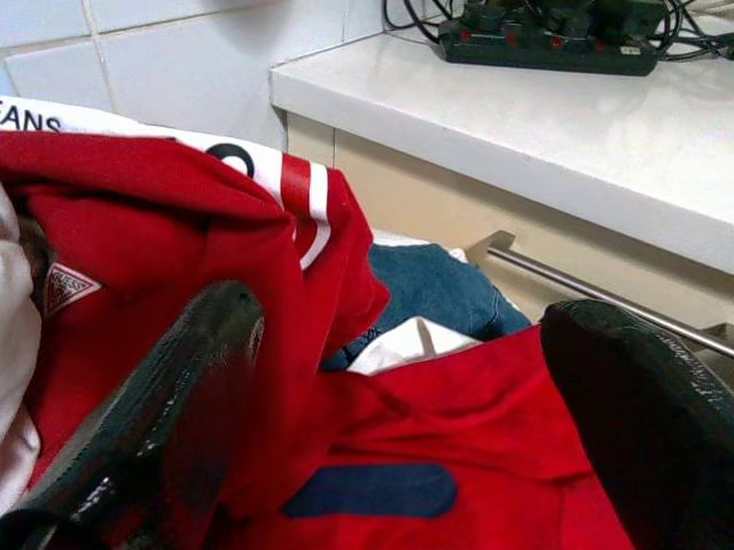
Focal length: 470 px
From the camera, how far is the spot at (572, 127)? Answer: 15.5 inches or so.
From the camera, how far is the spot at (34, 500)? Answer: 2.0 inches or so.
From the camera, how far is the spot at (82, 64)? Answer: 11.6 inches or so.
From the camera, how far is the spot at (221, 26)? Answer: 14.6 inches or so.
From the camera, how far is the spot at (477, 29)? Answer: 19.2 inches or so.
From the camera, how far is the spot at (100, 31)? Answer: 11.7 inches or so.
